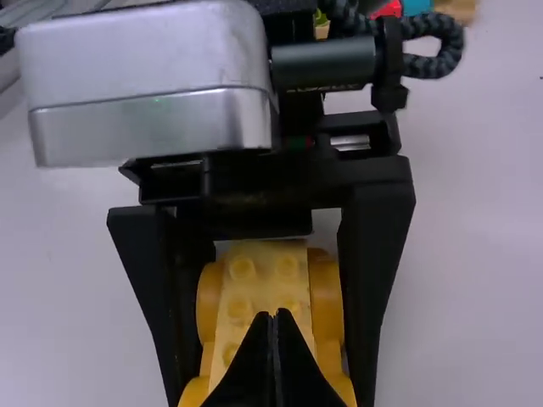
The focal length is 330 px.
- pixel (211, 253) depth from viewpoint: 14.5 cm.
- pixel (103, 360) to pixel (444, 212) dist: 18.0 cm.
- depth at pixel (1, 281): 17.9 cm.
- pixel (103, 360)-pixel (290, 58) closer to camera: Pixel (290, 58).
